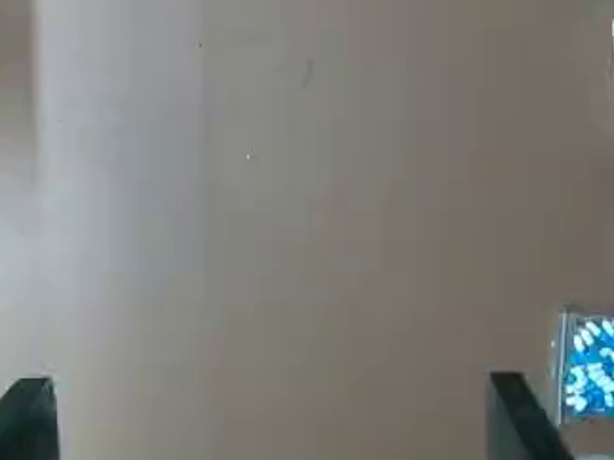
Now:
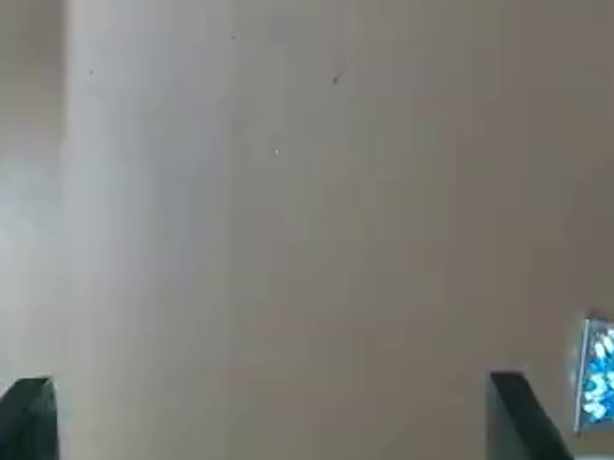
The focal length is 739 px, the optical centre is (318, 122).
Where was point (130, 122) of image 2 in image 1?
[102, 133]
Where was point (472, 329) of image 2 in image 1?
[450, 327]
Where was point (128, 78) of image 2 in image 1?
[98, 89]
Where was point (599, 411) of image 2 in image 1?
[581, 404]
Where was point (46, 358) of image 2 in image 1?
[29, 369]
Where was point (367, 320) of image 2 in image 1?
[345, 321]
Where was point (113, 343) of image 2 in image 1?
[94, 352]
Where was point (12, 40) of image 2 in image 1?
out of view
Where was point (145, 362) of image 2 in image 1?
[127, 370]
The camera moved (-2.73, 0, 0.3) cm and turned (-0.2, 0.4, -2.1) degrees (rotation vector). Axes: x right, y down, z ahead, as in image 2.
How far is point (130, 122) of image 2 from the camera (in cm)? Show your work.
Same point in image 1: (102, 133)
Lens distortion: small
Without the rotation = (102, 133) rotated by (0.2, -0.4, 2.1) degrees = (96, 122)
Shift in x = 96 − 130 = -34 px
Pixels from centre = 96 − 318 = -222 px
Depth = (focal length × move right − pixels from centre × move ahead) / shift = (739 × (-2.73) − (-222) × 0.3) / (-34) = (-2017.47 − (-66.6)) / (-34) = -1950.87 / (-34) = 57.4 cm
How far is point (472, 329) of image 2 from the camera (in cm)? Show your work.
Same point in image 1: (450, 327)
Lens distortion: small
Without the rotation = (450, 327) rotated by (0.2, -0.4, 2.1) degrees = (437, 329)
Shift in x = 437 − 472 = -35 px
Pixels from centre = 437 − 318 = 119 px
Depth = (focal length × move right − pixels from centre × move ahead) / shift = (739 × (-2.73) − 119 × 0.3) / (-35) = (-2017.47 − 35.7) / (-35) = -2053.17 / (-35) = 58.7 cm
